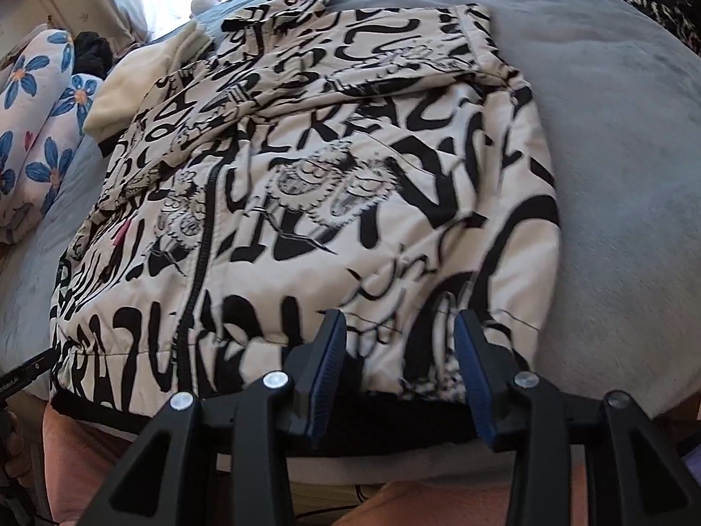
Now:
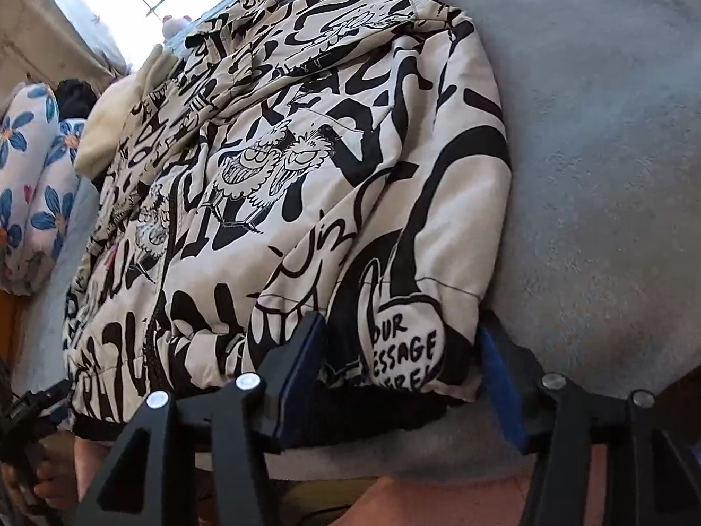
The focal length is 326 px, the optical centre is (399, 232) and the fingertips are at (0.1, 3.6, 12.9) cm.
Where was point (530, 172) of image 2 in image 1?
[576, 242]
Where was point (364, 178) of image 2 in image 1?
[443, 222]
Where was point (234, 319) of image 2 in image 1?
[297, 331]
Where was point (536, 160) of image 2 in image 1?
[579, 230]
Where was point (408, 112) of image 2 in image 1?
[479, 167]
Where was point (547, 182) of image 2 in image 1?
[590, 253]
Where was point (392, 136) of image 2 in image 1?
[467, 187]
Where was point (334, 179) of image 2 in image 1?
[413, 217]
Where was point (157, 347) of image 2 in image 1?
[198, 348]
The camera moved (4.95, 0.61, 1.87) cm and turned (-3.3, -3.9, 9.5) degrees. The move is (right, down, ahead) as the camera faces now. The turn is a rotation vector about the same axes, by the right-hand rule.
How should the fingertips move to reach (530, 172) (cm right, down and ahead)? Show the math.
In image 1: (576, 242)
Lens distortion: too large to triangulate
Estimated depth ≈ 14.1 cm
Right of the camera ≈ 6.1 cm
Down from the camera ≈ -2.8 cm
Offset = (right, down, depth) - fingertips = (6.1, -2.8, 14.1) - (0.1, 3.6, 12.9) = (6.0, -6.4, 1.2) cm
Would closing now pinch that exact spot? no
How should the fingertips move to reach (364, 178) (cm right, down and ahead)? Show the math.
In image 1: (443, 222)
Lens distortion: small
Corrected for the turn = (443, 222) rotated by (3.3, 3.9, -9.5) degrees = (462, 194)
Disparity in x = 462 - 364 = 98 px
Pixels from centre = 462 - 399 = 63 px
Depth = (focal length × move right - pixels from centre × move ahead) / disparity = (326 × 4.95 - 63 × 1.87) / 98 = (1613.7 - 117.81) / 98 = 1495.89 / 98 = 15.3 cm
Right of the camera = (x - centre x) × depth / focal length = (364 - 399) × 15.3 / 326 = -1.6 cm
Down from the camera = (y - centre y) × depth / focal length = (178 - 232) × 15.3 / 326 = -2.5 cm
Offset = (right, down, depth) - fingertips = (-1.6, -2.5, 15.3) - (0.1, 3.6, 12.9) = (-1.7, -6.1, 2.4) cm
Would closing now pinch that exact spot? no
